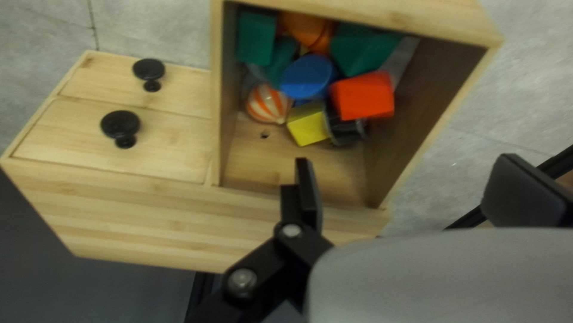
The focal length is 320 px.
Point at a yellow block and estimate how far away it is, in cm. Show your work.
Pixel: (305, 120)
Endpoints: (302, 105), (314, 142)
Apparent size = √((314 - 302)² + (142 - 105)²) = 39 px
Physical size ≈ 4.0 cm
Depth = focal length · physical size / apparent size = 320 · 4.0 / 39 = 32.8 cm
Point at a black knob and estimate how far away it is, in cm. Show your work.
Pixel: (120, 122)
Endpoints: (111, 138), (135, 114)
Apparent size = √((135 - 111)² + (138 - 114)²) = 34 px
Physical size ≈ 2.8 cm
Depth = focal length · physical size / apparent size = 320 · 2.8 / 34 = 26.4 cm
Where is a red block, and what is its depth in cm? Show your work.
Pixel: (361, 93)
Endpoints: (358, 76), (366, 117)
Apparent size = √((366 - 358)² + (117 - 76)²) = 42 px
Physical size ≈ 3.3 cm
Depth = focal length · physical size / apparent size = 320 · 3.3 / 42 = 25.1 cm
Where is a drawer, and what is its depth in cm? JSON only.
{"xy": [66, 140], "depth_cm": 26.4}
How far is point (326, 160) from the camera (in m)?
0.341
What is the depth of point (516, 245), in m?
0.077
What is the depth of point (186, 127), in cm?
30.7
